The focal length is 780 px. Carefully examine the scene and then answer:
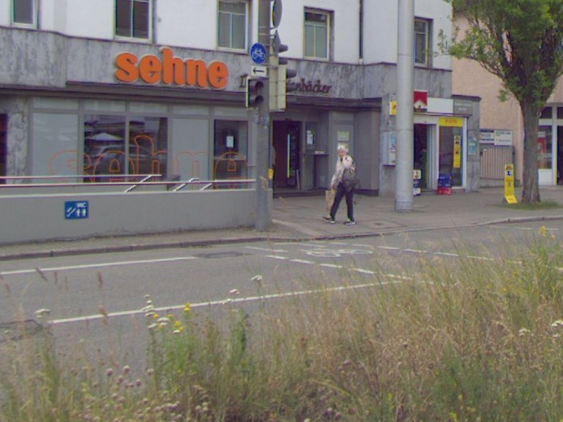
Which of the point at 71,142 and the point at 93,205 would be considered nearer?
the point at 93,205

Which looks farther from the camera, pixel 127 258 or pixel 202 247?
pixel 202 247

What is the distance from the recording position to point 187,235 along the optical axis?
46.4 feet

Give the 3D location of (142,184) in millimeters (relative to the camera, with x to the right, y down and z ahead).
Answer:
(-2549, -490, 15003)

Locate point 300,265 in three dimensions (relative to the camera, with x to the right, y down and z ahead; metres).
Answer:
(0.27, 0.68, 10.30)

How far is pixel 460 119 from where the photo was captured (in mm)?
26433

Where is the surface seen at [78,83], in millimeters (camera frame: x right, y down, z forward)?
(-4980, -3066, 19873)

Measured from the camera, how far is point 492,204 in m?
19.7

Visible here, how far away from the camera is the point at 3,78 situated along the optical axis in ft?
62.1

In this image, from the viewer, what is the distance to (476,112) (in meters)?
26.9

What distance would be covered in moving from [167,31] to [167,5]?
67cm

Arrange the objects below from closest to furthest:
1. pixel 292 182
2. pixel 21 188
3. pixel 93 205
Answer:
1. pixel 93 205
2. pixel 21 188
3. pixel 292 182

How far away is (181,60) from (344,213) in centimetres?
735

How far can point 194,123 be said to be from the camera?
22.1 m

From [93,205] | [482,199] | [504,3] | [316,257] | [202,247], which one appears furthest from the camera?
[482,199]

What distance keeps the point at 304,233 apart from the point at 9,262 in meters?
5.41

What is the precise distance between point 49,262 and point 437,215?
9422 millimetres

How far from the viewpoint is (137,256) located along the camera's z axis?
1144 cm

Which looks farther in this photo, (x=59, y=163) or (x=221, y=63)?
(x=221, y=63)

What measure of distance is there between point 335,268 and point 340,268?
142mm

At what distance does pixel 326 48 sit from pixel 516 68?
629 cm

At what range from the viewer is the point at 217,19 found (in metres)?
22.9

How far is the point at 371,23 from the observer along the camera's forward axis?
24.6 m
